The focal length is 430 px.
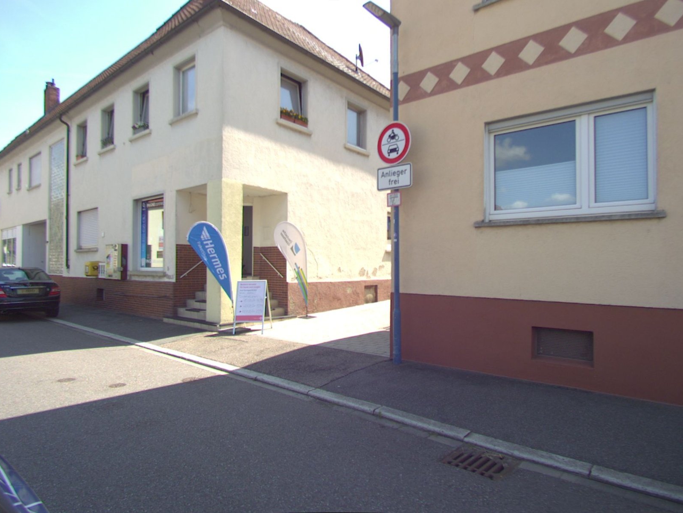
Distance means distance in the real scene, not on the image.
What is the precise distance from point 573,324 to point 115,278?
463 inches

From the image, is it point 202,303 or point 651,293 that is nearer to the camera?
point 651,293

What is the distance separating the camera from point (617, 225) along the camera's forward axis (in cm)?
465

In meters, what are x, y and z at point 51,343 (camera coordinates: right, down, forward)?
(-5.70, 1.66, 8.32)

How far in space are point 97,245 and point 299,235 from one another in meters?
7.67

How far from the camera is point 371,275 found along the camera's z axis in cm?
1401

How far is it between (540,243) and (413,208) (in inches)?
443

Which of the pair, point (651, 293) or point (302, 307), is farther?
point (302, 307)

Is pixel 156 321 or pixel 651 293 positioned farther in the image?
pixel 156 321

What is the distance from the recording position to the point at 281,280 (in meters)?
11.1

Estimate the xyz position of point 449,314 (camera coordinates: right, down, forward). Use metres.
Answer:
(1.47, 0.77, 5.83)

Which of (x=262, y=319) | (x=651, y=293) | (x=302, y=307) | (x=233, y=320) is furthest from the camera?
(x=302, y=307)

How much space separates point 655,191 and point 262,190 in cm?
808

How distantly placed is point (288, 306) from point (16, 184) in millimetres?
18701

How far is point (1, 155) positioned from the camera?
80.9 feet

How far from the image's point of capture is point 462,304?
226 inches

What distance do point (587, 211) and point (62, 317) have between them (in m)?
13.5

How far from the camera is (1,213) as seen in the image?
23.1 m

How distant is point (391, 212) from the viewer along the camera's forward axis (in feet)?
49.5

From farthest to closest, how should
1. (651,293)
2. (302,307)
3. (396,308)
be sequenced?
(396,308) → (302,307) → (651,293)

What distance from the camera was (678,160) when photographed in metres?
4.34

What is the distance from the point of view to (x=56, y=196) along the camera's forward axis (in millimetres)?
17112

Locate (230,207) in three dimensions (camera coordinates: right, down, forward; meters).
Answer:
(-2.49, -1.07, 9.54)
